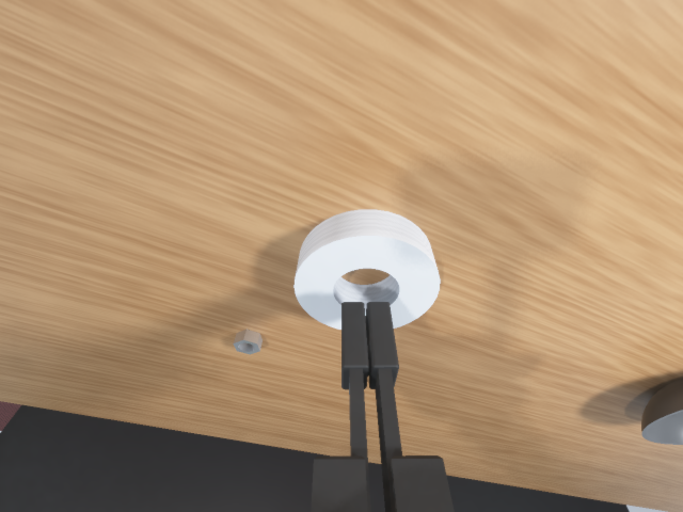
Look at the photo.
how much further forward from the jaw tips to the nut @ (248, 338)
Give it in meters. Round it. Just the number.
0.03
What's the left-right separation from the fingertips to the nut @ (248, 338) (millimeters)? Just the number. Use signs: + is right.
-72
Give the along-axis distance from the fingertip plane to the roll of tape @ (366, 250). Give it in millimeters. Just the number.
13
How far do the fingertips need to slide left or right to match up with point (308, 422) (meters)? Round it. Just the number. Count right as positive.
-0.04
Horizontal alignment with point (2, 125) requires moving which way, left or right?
left
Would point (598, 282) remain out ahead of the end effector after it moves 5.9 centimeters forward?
no
